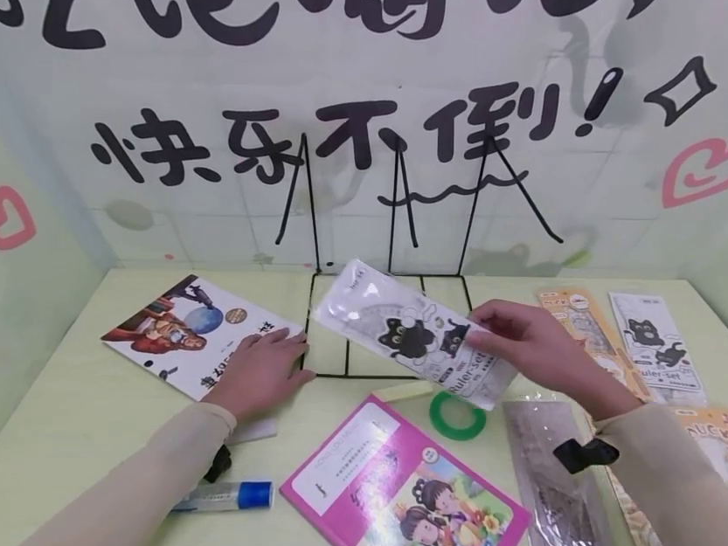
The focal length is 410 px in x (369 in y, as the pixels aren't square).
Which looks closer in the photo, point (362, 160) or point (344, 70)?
point (344, 70)

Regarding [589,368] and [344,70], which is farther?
[344,70]

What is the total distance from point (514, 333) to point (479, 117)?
0.268 m

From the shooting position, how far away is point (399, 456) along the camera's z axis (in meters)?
0.458

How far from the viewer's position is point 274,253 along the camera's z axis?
663mm

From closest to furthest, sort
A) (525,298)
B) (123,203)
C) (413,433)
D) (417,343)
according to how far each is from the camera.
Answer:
(417,343) < (413,433) < (123,203) < (525,298)

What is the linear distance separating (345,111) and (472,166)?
17.6cm

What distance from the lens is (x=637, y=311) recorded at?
0.627m

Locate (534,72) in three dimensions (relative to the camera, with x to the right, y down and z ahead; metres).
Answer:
(0.181, -0.237, 0.429)

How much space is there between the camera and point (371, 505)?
1.396 feet

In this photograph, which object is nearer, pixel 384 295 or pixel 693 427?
pixel 384 295

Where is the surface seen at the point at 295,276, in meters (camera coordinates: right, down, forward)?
(-0.116, 0.006, 0.682)

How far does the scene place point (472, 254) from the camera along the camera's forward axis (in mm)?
665

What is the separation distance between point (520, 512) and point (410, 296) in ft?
0.895

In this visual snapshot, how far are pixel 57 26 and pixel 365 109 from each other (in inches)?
12.28

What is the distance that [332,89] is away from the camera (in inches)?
17.40

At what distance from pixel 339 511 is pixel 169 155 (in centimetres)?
49.0

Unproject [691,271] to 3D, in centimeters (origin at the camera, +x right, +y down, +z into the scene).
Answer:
(52.2, -0.2, 65.1)

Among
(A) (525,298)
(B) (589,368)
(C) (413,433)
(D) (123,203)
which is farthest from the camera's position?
(A) (525,298)

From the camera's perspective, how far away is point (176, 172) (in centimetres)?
52.2

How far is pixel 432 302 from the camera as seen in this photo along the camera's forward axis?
15.59 inches

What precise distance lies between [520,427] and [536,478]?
0.061 meters

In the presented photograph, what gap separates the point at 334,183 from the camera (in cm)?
54.2
